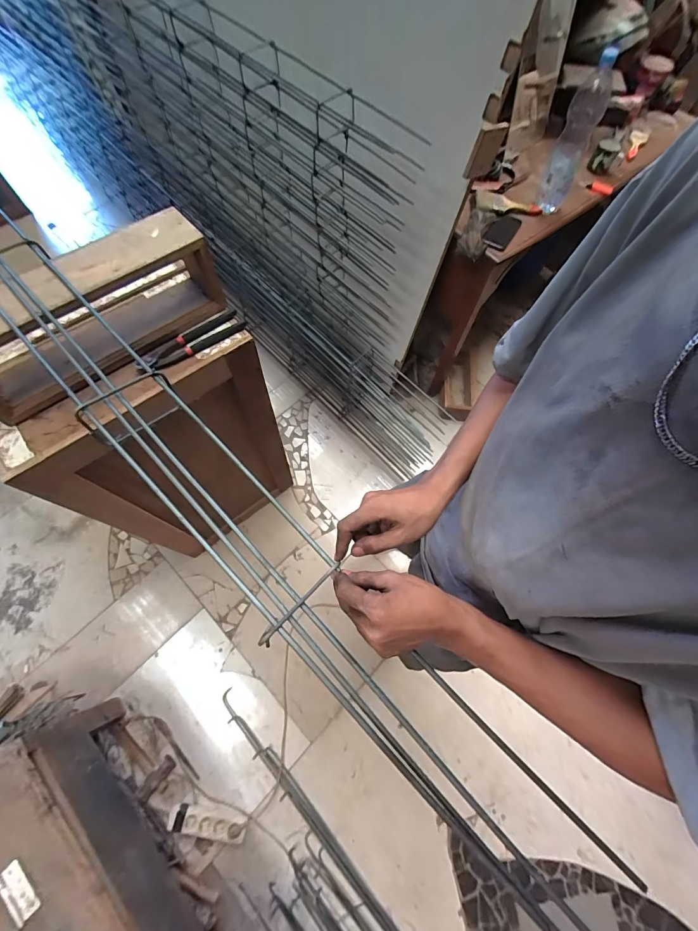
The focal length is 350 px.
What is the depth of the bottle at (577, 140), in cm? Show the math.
Edge pixels: (616, 46), (541, 211)
Real size ≈ 49.0 cm
Apparent size = √((616 − 541)² + (211 − 46)²) = 181 px
Distance = focal length × real size ÷ apparent size = 350 × 49.0 ÷ 181 = 94.8 cm
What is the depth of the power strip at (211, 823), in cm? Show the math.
Edge pixels: (169, 814), (245, 831)
Real size ≈ 23.9 cm
Apparent size = √((245 − 169)² + (831 − 814)²) = 78 px
Distance = focal length × real size ÷ apparent size = 350 × 23.9 ÷ 78 = 107.2 cm
